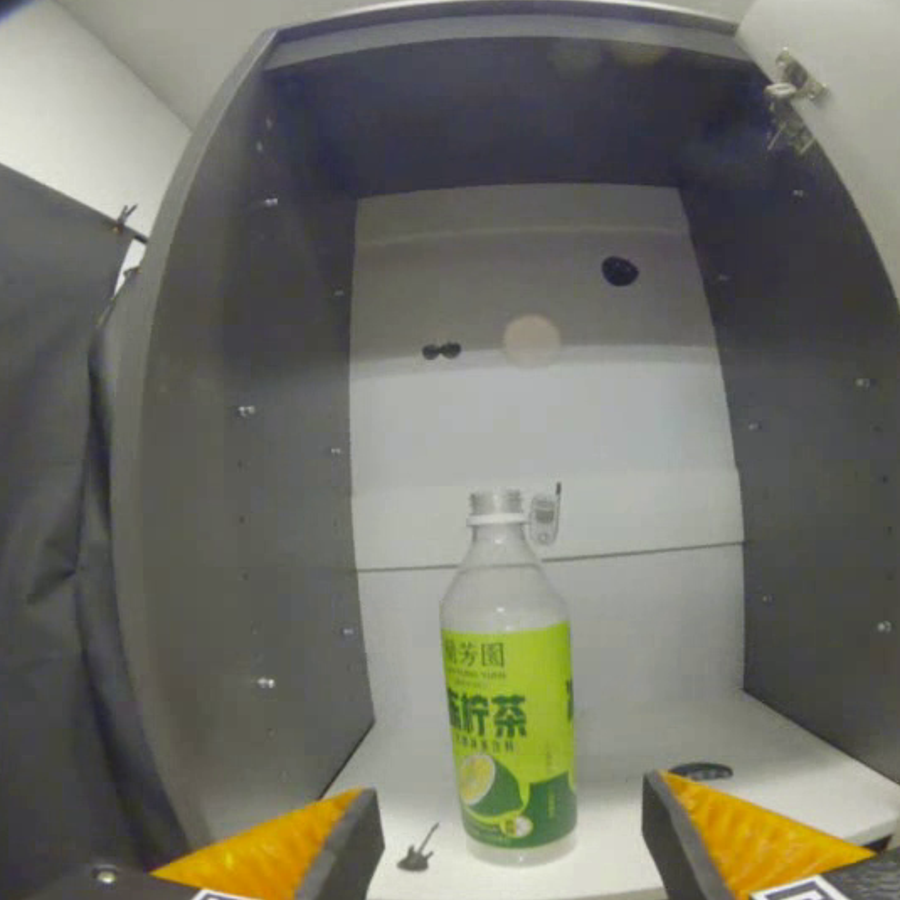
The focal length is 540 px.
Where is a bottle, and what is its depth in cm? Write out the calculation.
Position in the image: (503, 611)
Opposite edges: (446, 682), (570, 674)
Size in the image = √((570 − 446)² + (682 − 674)²) = 124 px
Real size ≈ 6.1 cm
Depth = focal length × real size / size in the image = 540 × 6.1 / 124 = 26.6 cm
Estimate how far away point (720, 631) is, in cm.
48.3
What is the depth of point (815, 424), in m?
0.336
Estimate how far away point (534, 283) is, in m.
0.516
